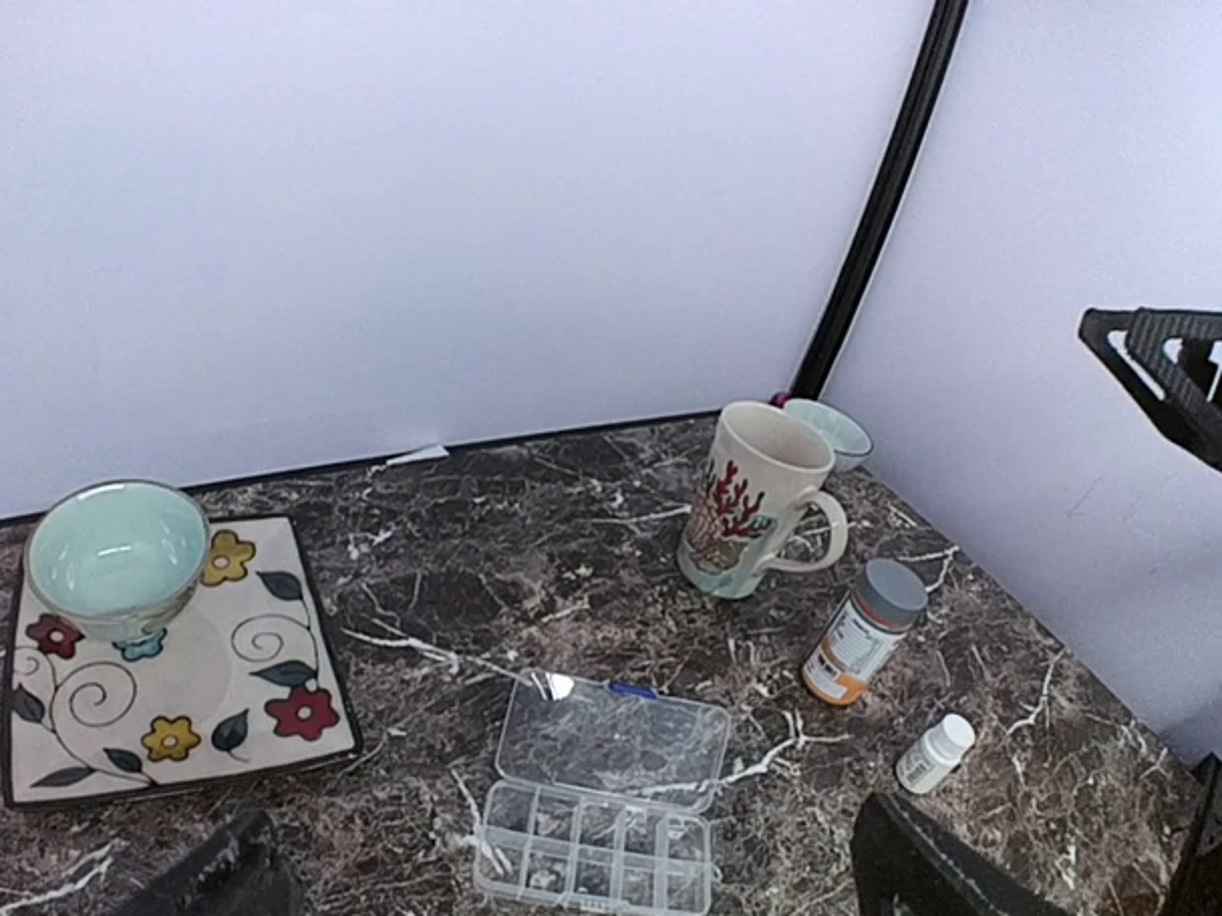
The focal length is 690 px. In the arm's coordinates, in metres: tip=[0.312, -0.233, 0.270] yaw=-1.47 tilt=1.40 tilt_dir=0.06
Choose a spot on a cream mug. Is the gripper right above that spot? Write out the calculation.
Cream mug: pixel (768, 464)
Going straight down, the gripper lands: below the image
Error right in the image ≈ 0.171 m
Error up in the image ≈ 0.347 m
Image right, in the arm's axes = (cos(yaw), sin(yaw)) = (cos(-1.47), sin(-1.47)) = (0.101, -0.995)
Image up, in the arm's axes = (-sin(yaw), cos(yaw)) = (0.995, 0.101)
Move = error right · image right + error up · image up = 0.171 · (0.101, -0.995) + 0.347 · (0.995, 0.101) = (0.363, -0.135) m
Goal = tip + move = (0.312, -0.233) + (0.363, -0.135) = (0.675, -0.368) m
Length of the move = √(0.363² + (-0.135)²) = 0.387 m
Lined up (within 0.02 m)? 0.387 ≥ 0.02, so no
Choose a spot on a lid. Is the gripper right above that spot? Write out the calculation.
Lid: pixel (588, 735)
Going straight down, the gripper lands: below the image
Error right in the image ≈ 0.072 m
Error up in the image ≈ 0.209 m
Image right, in the arm's axes = (cos(yaw), sin(yaw)) = (cos(-1.47), sin(-1.47)) = (0.101, -0.995)
Image up, in the arm's axes = (-sin(yaw), cos(yaw)) = (0.995, 0.101)
Move = error right · image right + error up · image up = 0.072 · (0.101, -0.995) + 0.209 · (0.995, 0.101) = (0.215, -0.051) m
Goal = tip + move = (0.312, -0.233) + (0.215, -0.051) = (0.527, -0.284) m
Length of the move = √(0.215² + (-0.051)²) = 0.221 m
Lined up (within 0.02 m)? 0.221 ≥ 0.02, so no
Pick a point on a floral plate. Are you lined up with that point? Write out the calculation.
Floral plate: pixel (230, 693)
Going straight down, the gripper lands: below the image
Error right in the image ≈ -0.146 m
Error up in the image ≈ 0.185 m
Image right, in the arm's axes = (cos(yaw), sin(yaw)) = (cos(-1.47), sin(-1.47)) = (0.101, -0.995)
Image up, in the arm's axes = (-sin(yaw), cos(yaw)) = (0.995, 0.101)
Move = error right · image right + error up · image up = -0.146 · (0.101, -0.995) + 0.185 · (0.995, 0.101) = (0.169, 0.164) m
Goal = tip + move = (0.312, -0.233) + (0.169, 0.164) = (0.481, -0.069) m
Length of the move = √(0.169² + 0.164²) = 0.235 m
Lined up (within 0.02 m)? 0.235 ≥ 0.02, so no
